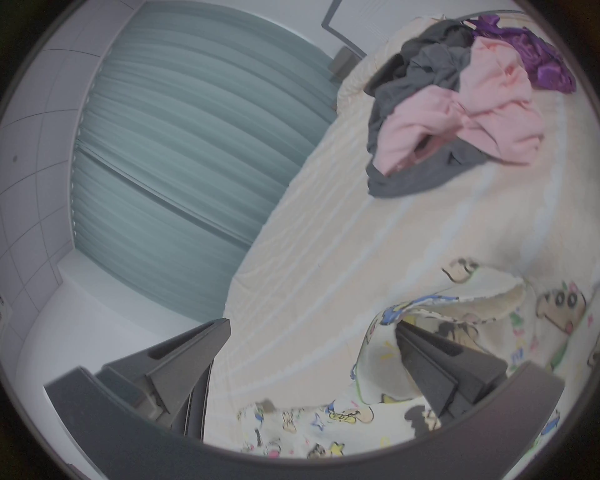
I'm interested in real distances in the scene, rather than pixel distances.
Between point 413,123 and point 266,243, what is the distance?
731mm

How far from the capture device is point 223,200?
4.175 ft

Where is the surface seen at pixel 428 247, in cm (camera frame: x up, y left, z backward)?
(-0.8, -13.5, -14.1)

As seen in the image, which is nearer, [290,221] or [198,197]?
[290,221]

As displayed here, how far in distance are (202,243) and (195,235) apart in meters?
0.104

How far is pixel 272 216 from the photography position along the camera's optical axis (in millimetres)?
984

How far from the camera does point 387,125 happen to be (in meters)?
0.172

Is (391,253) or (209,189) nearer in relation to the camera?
(391,253)

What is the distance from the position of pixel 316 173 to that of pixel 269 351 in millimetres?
609

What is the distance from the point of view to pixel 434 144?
0.544 ft

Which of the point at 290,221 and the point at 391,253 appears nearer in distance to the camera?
the point at 391,253

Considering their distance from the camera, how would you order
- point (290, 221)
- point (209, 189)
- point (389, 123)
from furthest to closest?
point (209, 189) > point (290, 221) > point (389, 123)

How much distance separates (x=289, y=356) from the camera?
0.253 metres

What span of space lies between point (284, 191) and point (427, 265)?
1276mm

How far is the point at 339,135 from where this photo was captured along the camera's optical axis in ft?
1.895

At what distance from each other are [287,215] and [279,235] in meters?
0.106

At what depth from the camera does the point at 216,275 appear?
5.172ft

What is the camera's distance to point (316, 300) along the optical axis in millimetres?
269

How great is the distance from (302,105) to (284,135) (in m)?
0.274

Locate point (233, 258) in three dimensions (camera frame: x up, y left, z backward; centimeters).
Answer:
(-17.7, 64.8, -152.6)

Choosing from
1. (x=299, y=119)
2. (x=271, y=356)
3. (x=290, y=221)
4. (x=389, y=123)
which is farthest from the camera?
(x=299, y=119)

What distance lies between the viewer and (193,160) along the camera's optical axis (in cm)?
108.0

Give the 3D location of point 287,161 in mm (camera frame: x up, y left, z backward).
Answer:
(623, 96, -1200)
